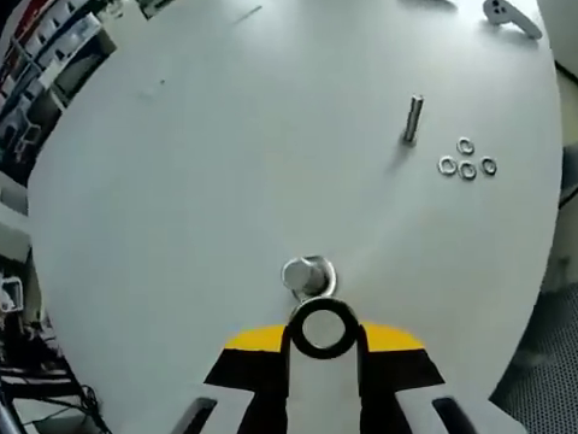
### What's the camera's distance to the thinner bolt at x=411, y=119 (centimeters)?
18.0 cm

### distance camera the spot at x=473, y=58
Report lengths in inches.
9.0 in

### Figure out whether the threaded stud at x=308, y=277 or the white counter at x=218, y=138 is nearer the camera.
The threaded stud

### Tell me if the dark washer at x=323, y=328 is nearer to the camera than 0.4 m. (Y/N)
Y

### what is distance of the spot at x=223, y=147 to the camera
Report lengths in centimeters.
26.5 cm

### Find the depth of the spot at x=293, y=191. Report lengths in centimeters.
22.5 cm

